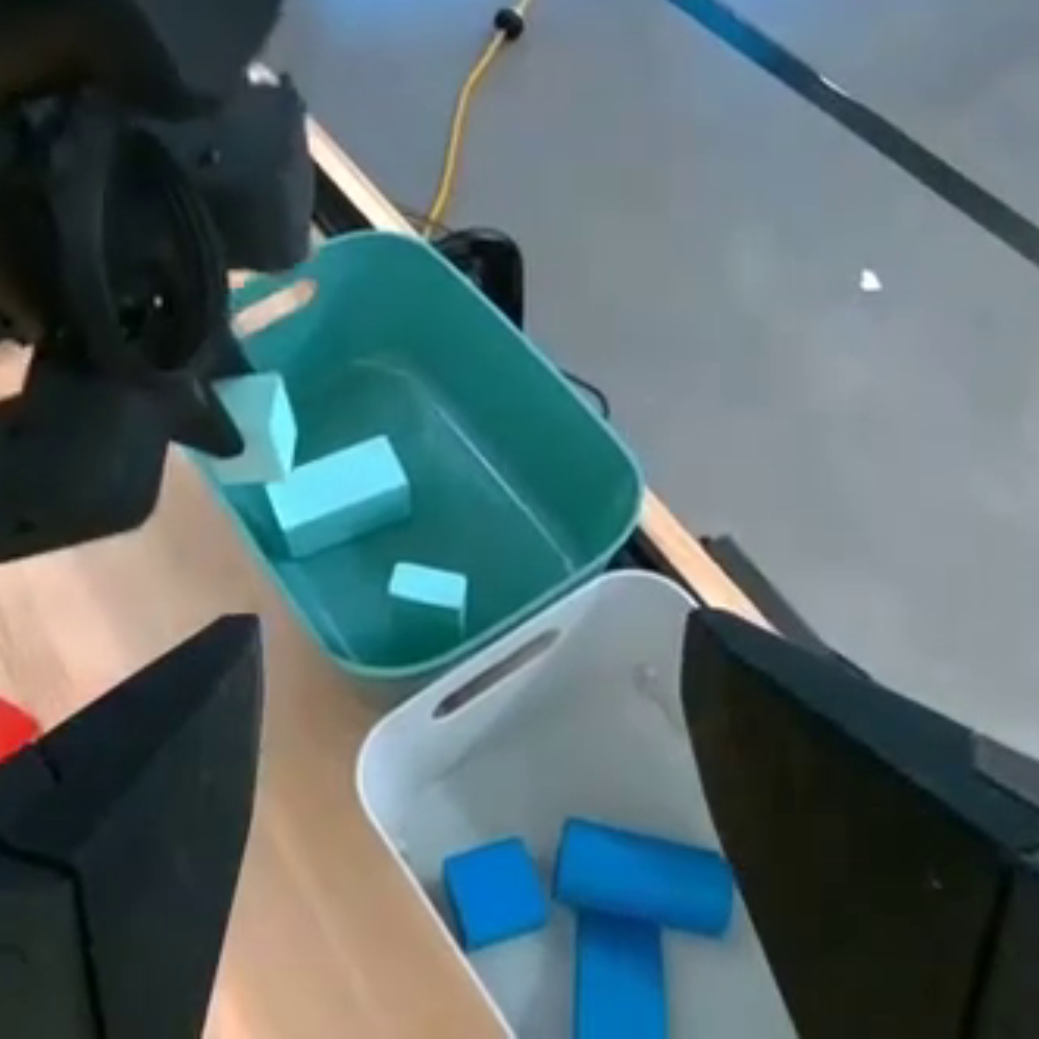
### If this photo were rotated a full 360 degrees, would the blue block at (636, 877) end up to the right or left of the light teal block at (345, 492)?
right

### If the image is cropped to the columns between its right edge and the light teal block at (345, 492)'s center, is the blue block at (636, 877)'s center inside the crop?
yes

